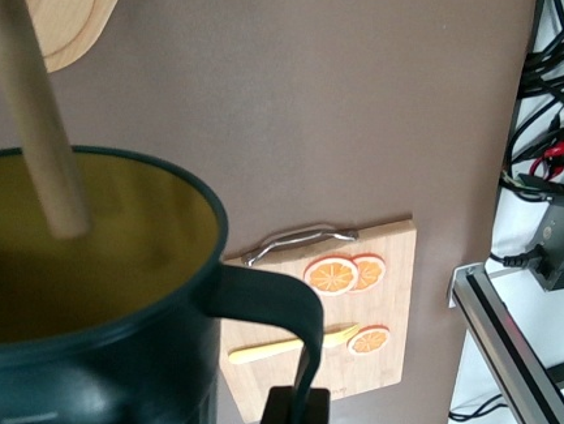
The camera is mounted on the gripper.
**Question:** Any idea how far the point at x=249, y=218 is from the point at x=255, y=46, in centimetres?
**Answer:** approximately 16.5 centimetres

**Question:** depth from camera for the point at x=255, y=46
Report lengths in centimetres.
**Answer:** approximately 37.0 centimetres

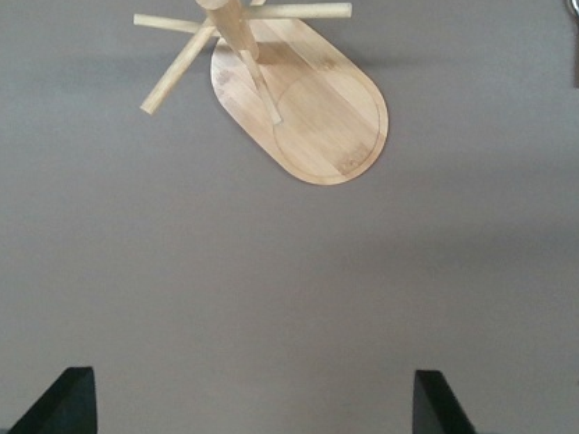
**Question:** Any idea how far the point at x=288, y=202 is from the point at x=124, y=56, in centimetres?
**Answer:** approximately 24.8 centimetres

**Question:** depth from camera for the point at x=547, y=21
Report lengths in centimetres.
**Answer:** approximately 59.3 centimetres

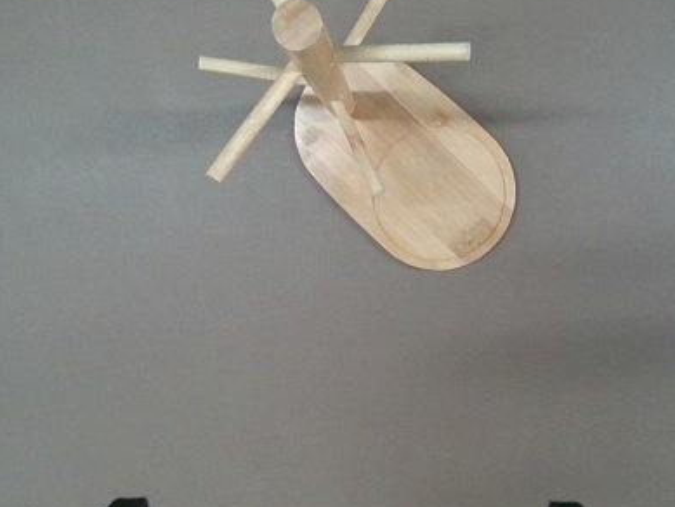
**Question:** Any idea how far the point at x=84, y=210 is from the point at x=625, y=139, in centimetres?
**Answer:** approximately 49.8 centimetres

**Question:** depth from camera for the point at x=384, y=58
Report lengths in centimetres.
**Answer:** approximately 41.1 centimetres

